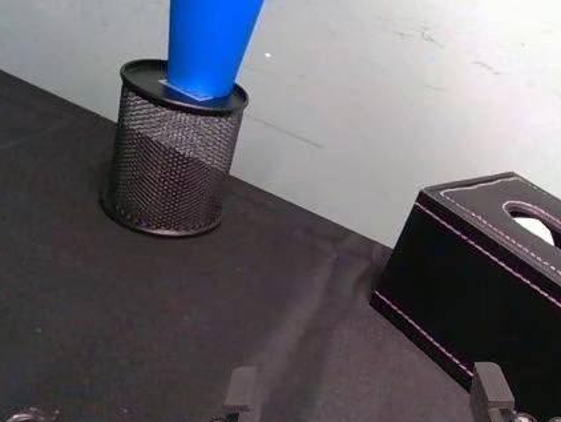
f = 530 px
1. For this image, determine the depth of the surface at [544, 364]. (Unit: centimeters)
roughly 26.8cm
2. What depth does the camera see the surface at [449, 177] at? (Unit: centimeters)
roughly 64.7cm
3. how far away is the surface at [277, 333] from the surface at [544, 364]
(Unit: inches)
roughly 5.9in
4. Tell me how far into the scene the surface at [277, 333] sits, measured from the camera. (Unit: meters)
roughly 0.312m
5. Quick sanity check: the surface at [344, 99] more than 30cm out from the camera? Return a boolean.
true
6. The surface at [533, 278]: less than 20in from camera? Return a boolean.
true
